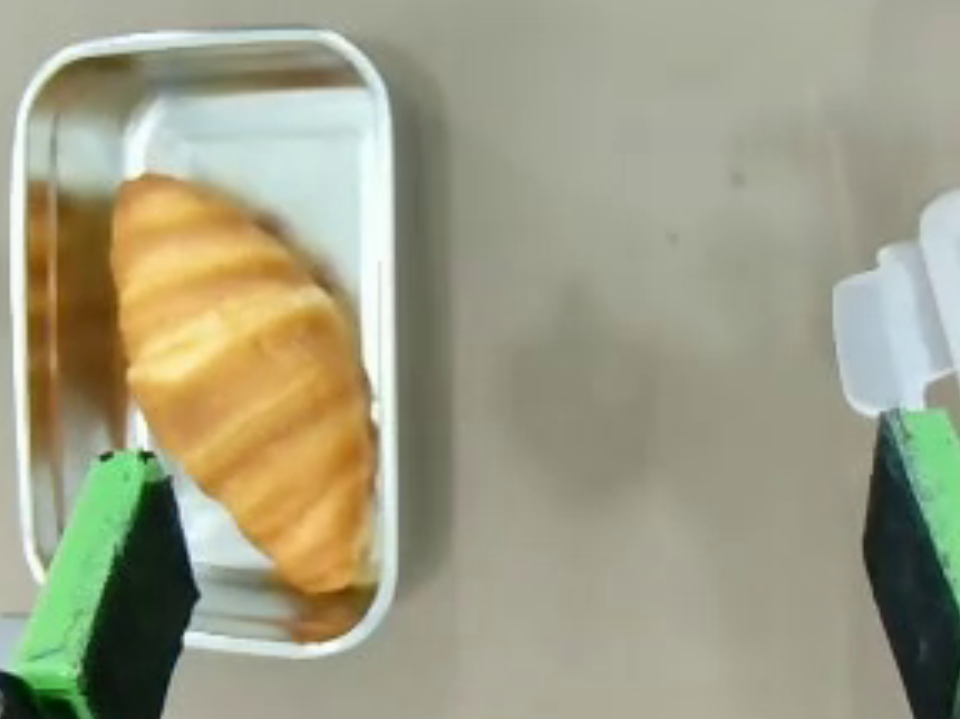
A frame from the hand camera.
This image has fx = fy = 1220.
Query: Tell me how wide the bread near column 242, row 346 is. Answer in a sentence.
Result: The bread near column 242, row 346 is roughly 7.2 centimeters across.
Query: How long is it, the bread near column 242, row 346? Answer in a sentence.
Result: The span of the bread near column 242, row 346 along its longest direction is 11.8 centimeters.
